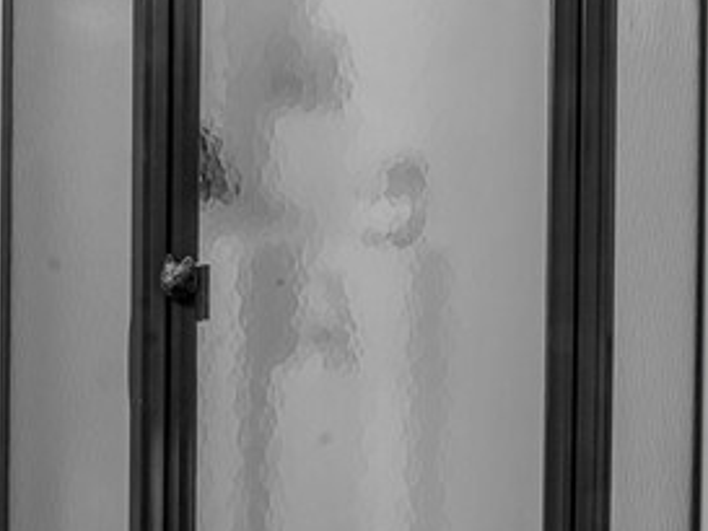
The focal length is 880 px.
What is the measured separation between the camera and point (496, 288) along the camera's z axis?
118cm

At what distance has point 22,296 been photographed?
1.41 meters

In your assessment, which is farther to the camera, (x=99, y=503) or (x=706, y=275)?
(x=706, y=275)

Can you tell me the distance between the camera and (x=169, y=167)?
3.61 ft

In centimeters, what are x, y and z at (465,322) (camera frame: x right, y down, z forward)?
(14, 7, 119)

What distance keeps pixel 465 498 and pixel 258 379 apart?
32cm

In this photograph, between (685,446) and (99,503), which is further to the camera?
(685,446)

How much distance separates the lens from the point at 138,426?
114 centimetres

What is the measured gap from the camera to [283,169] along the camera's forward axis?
3.77 ft

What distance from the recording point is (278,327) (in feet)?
3.85

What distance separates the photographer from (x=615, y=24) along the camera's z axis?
1144mm

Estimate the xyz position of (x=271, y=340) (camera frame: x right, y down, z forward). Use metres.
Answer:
(-0.11, 0.10, 1.17)

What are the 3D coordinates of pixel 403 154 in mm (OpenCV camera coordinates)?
(61, -148, 1164)

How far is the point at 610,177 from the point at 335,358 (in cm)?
42

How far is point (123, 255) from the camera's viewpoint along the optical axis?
119 cm

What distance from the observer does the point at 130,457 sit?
1.17 meters

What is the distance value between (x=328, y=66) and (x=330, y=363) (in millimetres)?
397

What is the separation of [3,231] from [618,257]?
96cm

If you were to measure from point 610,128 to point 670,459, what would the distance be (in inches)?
23.4

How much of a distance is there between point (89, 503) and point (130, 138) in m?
0.56
